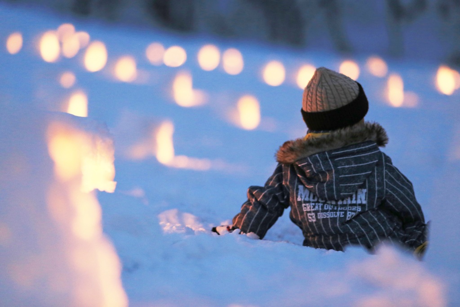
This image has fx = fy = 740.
In camera coordinates, point (8, 132) has a depth of 193 cm.
The camera sees the fur-trimmed hood at (331, 141) at a depth of 211 cm.
The distance from the camera to the knit beanie hat at (332, 101) comes out to 214 cm.
